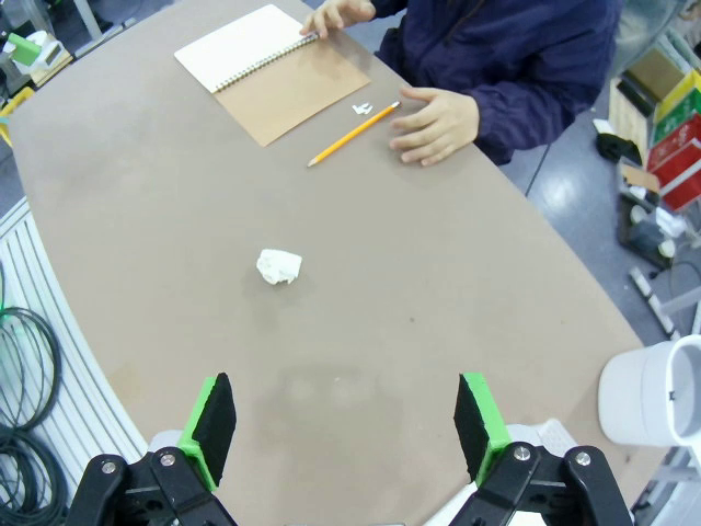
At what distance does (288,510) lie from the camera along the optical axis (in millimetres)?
387

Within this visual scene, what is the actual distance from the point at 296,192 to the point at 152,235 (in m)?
0.197

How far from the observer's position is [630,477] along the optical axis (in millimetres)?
420

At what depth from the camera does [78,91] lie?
0.538 meters

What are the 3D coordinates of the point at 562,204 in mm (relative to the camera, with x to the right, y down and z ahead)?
(912, -289, 1550)

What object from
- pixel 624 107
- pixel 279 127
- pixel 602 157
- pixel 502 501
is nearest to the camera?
pixel 502 501

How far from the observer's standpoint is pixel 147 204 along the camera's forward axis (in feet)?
1.584

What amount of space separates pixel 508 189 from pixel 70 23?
2.838 meters

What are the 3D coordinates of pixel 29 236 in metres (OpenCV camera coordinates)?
(-0.630, -0.068, 0.592)

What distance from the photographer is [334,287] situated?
47.1 centimetres

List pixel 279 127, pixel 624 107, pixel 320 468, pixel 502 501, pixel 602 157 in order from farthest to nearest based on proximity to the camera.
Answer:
1. pixel 624 107
2. pixel 602 157
3. pixel 279 127
4. pixel 320 468
5. pixel 502 501

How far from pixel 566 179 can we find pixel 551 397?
4.809 ft

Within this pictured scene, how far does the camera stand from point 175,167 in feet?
1.650

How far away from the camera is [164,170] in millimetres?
500

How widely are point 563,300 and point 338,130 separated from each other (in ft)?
1.288

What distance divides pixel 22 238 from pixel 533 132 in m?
0.951

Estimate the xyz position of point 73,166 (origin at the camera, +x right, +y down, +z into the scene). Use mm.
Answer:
(-428, -162, 493)

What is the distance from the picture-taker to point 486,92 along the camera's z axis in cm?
53.9

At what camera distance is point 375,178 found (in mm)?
522

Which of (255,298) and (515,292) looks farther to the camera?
(515,292)

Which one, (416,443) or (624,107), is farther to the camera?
(624,107)

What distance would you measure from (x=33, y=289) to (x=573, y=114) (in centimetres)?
100.8

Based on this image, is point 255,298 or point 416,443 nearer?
point 416,443
